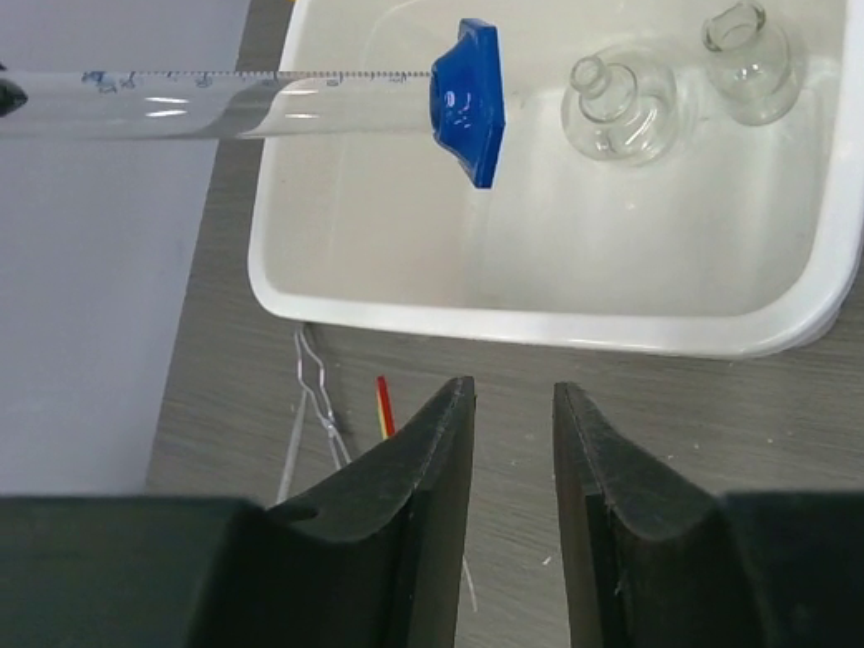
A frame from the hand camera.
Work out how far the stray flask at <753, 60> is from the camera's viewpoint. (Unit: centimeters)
about 36 cm

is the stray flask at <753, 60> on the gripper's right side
yep

